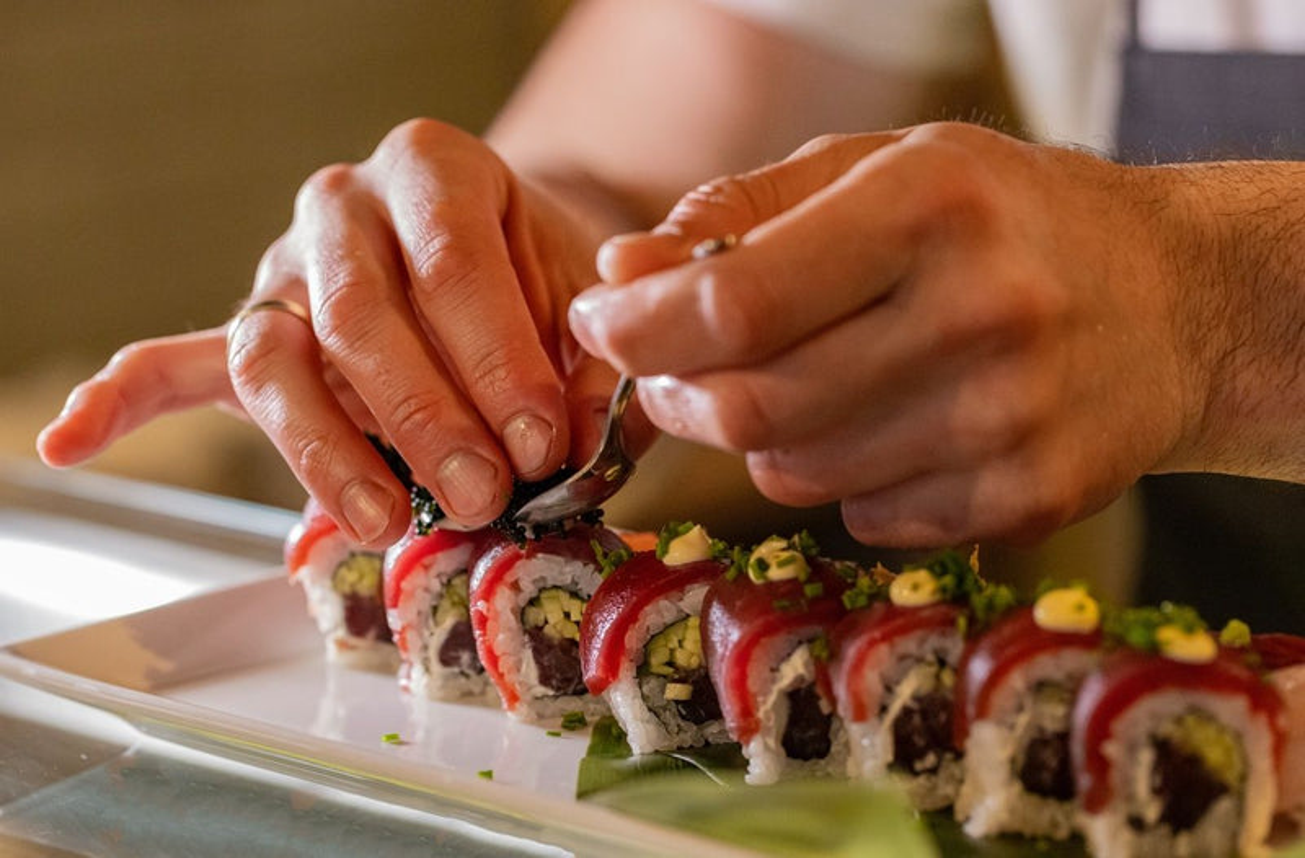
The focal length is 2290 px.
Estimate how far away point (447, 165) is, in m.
0.595
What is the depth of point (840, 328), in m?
0.447
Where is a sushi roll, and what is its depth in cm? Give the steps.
Pixel: (904, 677)
Edges: (911, 801), (914, 570)
Span in pixels = sqrt((914 - 911)**2 + (801 - 570)**2) = 231 px
True span ~ 4.8 cm
Distance = focal length * true span / span in pixels = 2290 * 4.8 / 231 = 47.6 cm
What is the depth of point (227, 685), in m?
0.617
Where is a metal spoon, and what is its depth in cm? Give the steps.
Pixel: (606, 454)
Edges: (550, 522), (729, 235)
Span in pixels = sqrt((729 - 550)**2 + (522 - 235)**2) = 338 px
True span ~ 8.0 cm
Distance = focal length * true span / span in pixels = 2290 * 8.0 / 338 = 54.2 cm
